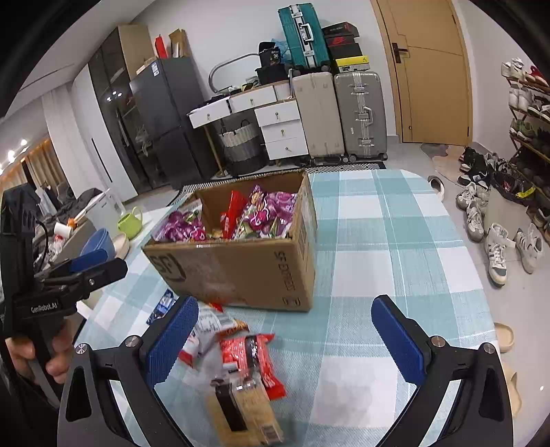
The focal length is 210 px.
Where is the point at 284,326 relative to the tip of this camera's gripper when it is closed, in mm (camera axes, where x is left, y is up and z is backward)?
(1, -83, -138)

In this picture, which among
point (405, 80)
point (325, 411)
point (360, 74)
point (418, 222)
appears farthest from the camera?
point (405, 80)

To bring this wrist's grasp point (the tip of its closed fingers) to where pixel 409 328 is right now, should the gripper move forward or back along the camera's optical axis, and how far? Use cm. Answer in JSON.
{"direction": "back", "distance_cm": 5.6}

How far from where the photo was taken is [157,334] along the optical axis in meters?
0.07

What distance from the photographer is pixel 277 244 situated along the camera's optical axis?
0.659 ft

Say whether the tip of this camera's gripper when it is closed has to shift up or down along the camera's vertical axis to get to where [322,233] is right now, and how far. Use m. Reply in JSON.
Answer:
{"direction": "up", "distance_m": 0.045}

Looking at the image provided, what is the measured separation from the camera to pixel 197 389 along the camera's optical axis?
21.1cm

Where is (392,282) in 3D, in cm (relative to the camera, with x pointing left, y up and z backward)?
(-15.6, -6.5, -27.5)

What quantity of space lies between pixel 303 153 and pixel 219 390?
2.19 meters

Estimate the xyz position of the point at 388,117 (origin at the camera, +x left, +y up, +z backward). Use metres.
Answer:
(-1.404, 1.638, -2.265)

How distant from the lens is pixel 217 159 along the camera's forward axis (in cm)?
263.8

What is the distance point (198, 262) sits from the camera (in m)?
0.25

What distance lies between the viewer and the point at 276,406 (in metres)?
0.18

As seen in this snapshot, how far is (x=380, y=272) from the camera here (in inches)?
11.52

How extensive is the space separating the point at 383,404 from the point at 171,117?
3.01 m

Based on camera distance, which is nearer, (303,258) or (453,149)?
(303,258)

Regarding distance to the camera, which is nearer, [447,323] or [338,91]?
[447,323]

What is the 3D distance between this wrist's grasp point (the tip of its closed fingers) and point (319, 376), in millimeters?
149

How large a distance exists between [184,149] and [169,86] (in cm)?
90.9

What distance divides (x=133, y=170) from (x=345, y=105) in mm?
3496

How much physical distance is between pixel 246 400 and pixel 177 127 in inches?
113.32

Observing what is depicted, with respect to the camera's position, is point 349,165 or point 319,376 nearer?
point 319,376

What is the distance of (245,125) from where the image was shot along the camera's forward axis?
2.17 metres

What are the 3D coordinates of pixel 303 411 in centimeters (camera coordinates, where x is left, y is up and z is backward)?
(-2.1, -19.2, -17.4)

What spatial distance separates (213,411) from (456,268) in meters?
0.39

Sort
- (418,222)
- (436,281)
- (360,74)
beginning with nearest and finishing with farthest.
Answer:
(436,281), (418,222), (360,74)

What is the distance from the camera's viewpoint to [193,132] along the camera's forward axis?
233.0 centimetres
